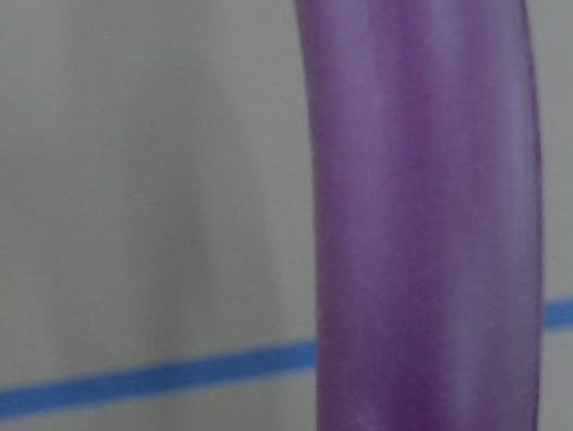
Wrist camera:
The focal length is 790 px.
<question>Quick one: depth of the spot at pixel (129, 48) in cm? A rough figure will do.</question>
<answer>~27 centimeters</answer>
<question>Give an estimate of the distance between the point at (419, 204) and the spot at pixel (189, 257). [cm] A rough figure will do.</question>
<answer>~18 centimeters</answer>
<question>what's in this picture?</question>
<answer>A close-up of a long, shiny purple object in front of a plain greyish surface with a blue stripe running across it.</answer>
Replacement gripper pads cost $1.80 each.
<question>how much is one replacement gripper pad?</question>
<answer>$1.80</answer>
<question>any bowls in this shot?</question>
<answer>No, there are no bowls in view.</answer>
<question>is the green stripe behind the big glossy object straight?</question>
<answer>It's straight, but blue, not green.</answer>
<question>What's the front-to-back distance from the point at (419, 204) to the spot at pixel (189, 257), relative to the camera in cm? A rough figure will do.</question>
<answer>~17 centimeters</answer>
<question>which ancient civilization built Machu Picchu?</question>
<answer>The Inca built Machu Picchu in the 15th century.</answer>
